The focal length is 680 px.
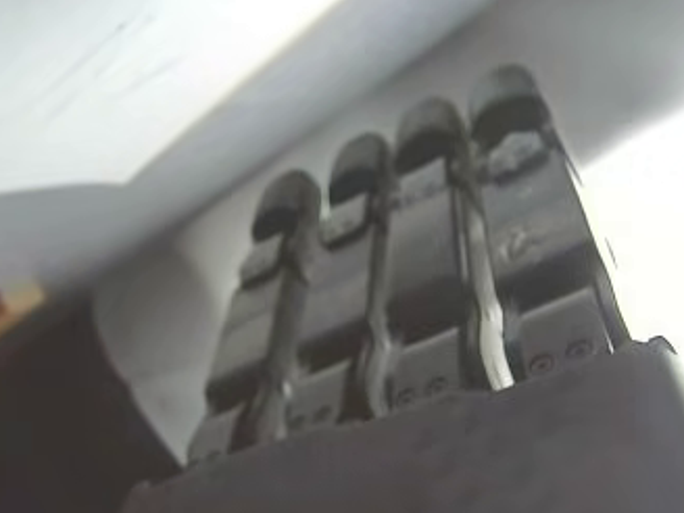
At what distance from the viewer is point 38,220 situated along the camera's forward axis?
318mm

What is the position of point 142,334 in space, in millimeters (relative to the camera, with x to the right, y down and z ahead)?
(-164, 64, 548)

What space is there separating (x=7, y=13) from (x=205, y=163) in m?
0.22

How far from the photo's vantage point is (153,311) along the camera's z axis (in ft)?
1.77

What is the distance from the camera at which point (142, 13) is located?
0.645ft

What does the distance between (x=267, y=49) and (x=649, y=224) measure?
22.8 centimetres

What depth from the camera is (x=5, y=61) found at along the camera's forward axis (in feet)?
0.59

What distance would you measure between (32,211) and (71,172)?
0.04 m

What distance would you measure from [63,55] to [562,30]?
0.27m

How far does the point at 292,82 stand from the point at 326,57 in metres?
0.02

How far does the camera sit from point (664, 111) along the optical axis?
0.36 m

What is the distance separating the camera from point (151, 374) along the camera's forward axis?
547 mm

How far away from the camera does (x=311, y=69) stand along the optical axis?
12.90 inches

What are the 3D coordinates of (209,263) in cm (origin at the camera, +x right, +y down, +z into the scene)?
(-9.9, 0.5, 50.6)

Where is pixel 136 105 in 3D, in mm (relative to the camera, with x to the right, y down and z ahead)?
(-76, -55, 253)

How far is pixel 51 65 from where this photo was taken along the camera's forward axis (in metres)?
0.20

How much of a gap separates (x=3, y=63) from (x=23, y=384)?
518 millimetres

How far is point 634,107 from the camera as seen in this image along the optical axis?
36.9cm
